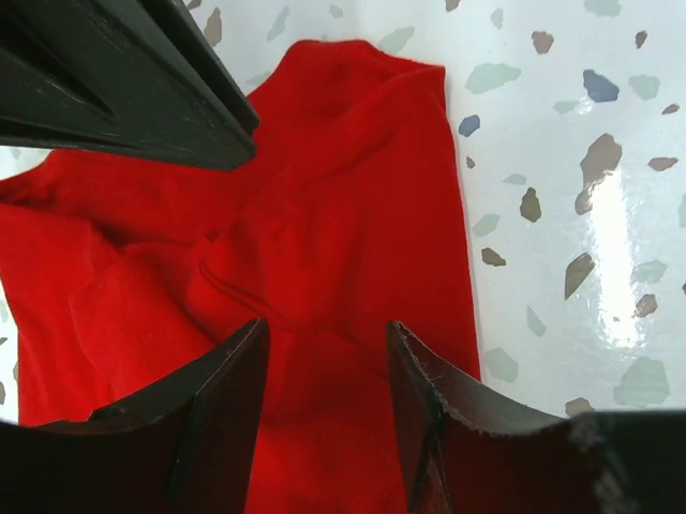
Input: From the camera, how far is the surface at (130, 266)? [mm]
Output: 188
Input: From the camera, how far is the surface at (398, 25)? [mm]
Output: 187
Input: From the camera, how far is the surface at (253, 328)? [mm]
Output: 131
